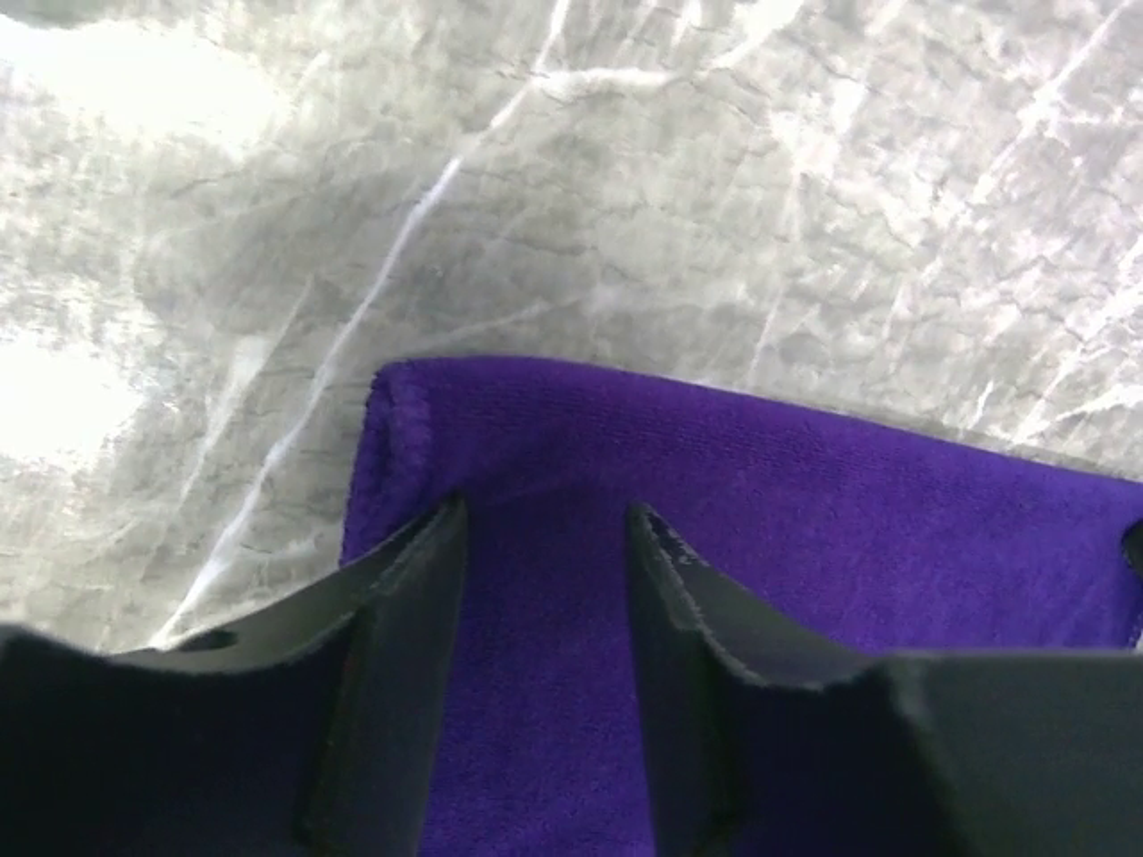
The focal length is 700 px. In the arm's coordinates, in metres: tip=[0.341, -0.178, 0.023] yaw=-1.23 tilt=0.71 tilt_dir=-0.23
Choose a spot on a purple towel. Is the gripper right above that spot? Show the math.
Purple towel: pixel (890, 536)
Where the gripper would land: (539, 514)
Gap right in the picture ~ 0.108 m
Gap up in the picture ~ -0.025 m
Picture right, in the arm's axes = (cos(yaw), sin(yaw)) = (cos(-1.23), sin(-1.23)) = (0.334, -0.942)
Picture up, in the arm's axes = (-sin(yaw), cos(yaw)) = (0.942, 0.334)
Move = gap right * picture right + gap up * picture up = 0.108 * (0.334, -0.942) + (-0.025) * (0.942, 0.334) = (0.013, -0.110) m
Target = tip + move = (0.341, -0.178) + (0.013, -0.110) = (0.354, -0.288) m
Length of the move = sqrt(0.013**2 + (-0.110)**2) = 0.111 m
Lined up (within 0.02 m)? 0.111 >= 0.02, so no
